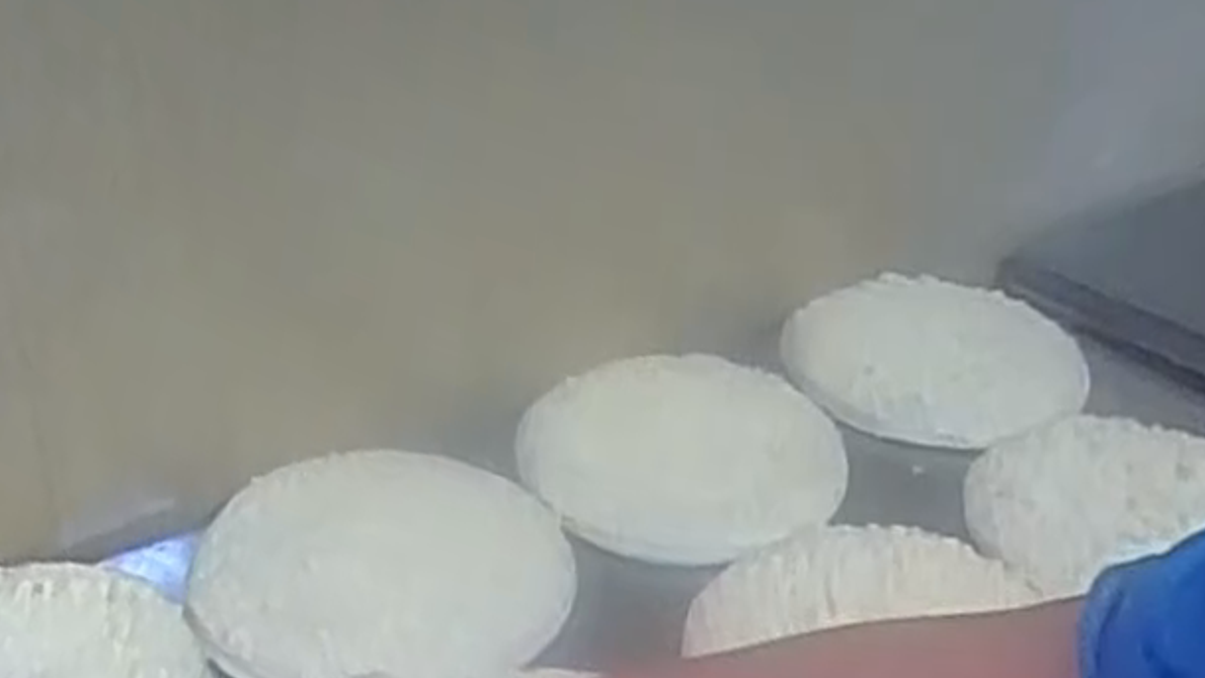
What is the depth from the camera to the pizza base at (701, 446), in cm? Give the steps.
Edges: (515, 458), (846, 458)
Physical span parallel to the image plane ~ 20.7 cm
Apparent span = 846 - 515 = 331 px
Focal length ~ 1380 px
Distance = focal length * physical span / apparent span = 1380 * 20.7 / 331 = 86.3 cm
